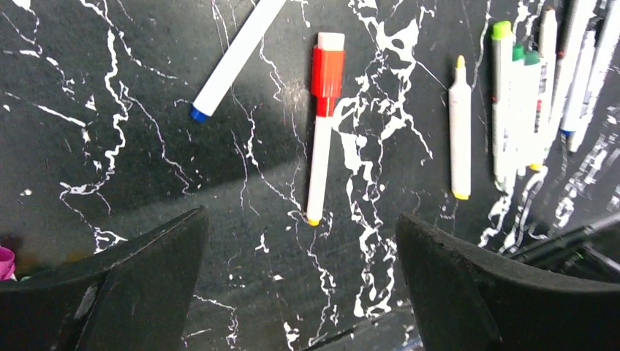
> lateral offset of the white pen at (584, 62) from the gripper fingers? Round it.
The arm's lateral step to align the jaws with the white pen at (584, 62) is 21 centimeters to the right.
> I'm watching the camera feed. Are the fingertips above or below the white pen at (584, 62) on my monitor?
The fingertips appear below the white pen at (584, 62) in the photo.
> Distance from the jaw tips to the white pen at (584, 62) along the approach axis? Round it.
The forward distance from the fingertips along the gripper's axis to the white pen at (584, 62) is 13 centimeters.
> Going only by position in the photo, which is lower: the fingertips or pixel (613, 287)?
In the photo, pixel (613, 287) appears lower than the fingertips.
